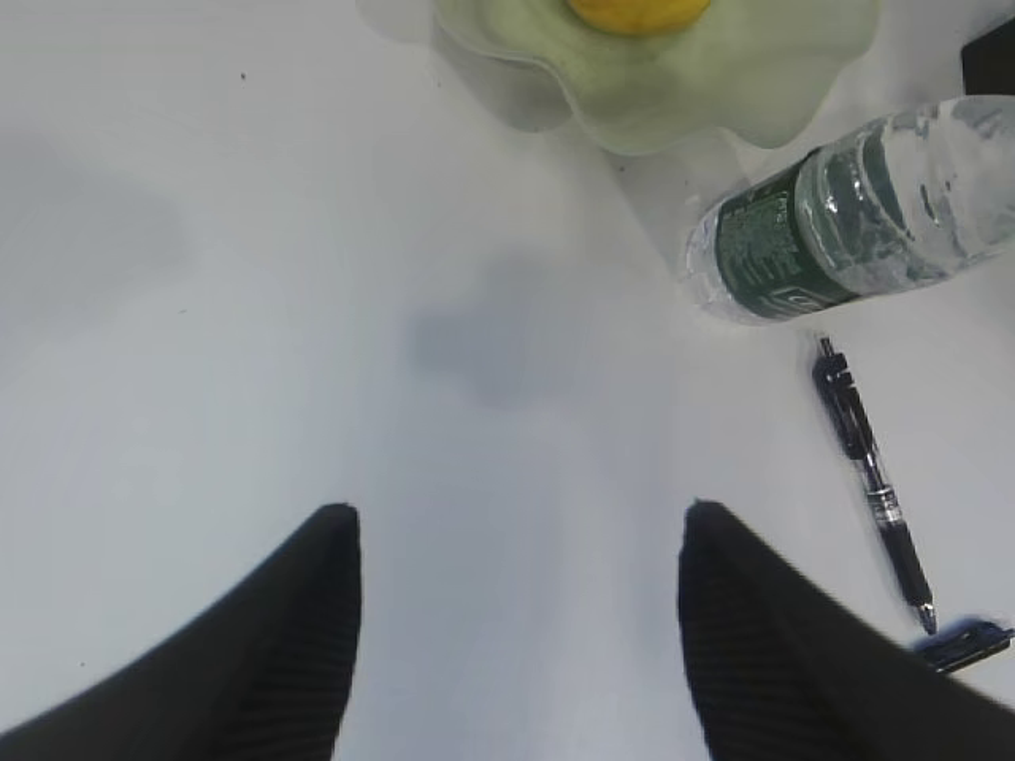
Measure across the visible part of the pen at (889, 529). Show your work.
True size ≈ 14.4 cm
Opposite edges: (820, 344), (928, 632)
Apparent size = √((928 − 820)² + (632 − 344)²) = 308 px
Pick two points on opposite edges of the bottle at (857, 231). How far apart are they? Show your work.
True size ≈ 5.6 cm
Opposite edges: (837, 142), (873, 296)
Apparent size = √((873 − 837)² + (296 − 142)²) = 158 px
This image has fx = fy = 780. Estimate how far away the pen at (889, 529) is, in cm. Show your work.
Distance from the camera = focal length × true size / apparent size = 780 × 14.4 / 308 = 36.5 cm
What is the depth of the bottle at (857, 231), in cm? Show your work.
Distance from the camera = focal length × true size / apparent size = 780 × 5.6 / 158 = 27.6 cm
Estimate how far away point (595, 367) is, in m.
0.34
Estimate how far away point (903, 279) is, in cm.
26.7
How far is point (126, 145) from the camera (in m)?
0.29
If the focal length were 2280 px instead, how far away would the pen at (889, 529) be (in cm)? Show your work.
Distance from the camera = focal length × true size / apparent size = 2280 × 14.4 / 308 = 106.6 cm
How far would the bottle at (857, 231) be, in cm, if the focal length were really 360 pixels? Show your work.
Distance from the camera = focal length × true size / apparent size = 360 × 5.6 / 158 = 12.8 cm
